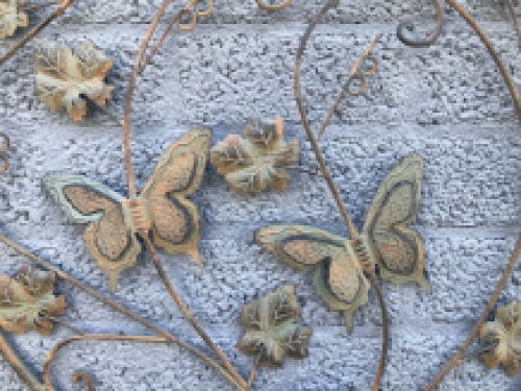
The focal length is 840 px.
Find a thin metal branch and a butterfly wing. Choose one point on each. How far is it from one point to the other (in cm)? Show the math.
Thin metal branch: pixel (347, 86), depth: about 67.9 cm
Butterfly wing: pixel (175, 192), depth: about 68.2 cm
Gap across the image: about 16.3 cm
Depth gap = 68.2 - 67.9 = 0.3 cm
Straight-line distance = sqrt(gap across the image^2 + depth gap^2) = sqrt(16.3^2 + 0.3^2) = 16.3 cm
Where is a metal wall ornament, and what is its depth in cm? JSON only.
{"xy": [360, 250], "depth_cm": 68.1}
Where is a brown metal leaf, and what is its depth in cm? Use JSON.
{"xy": [256, 157], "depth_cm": 67.8}
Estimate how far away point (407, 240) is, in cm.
68.4
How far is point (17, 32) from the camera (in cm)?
69.4
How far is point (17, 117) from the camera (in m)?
0.702
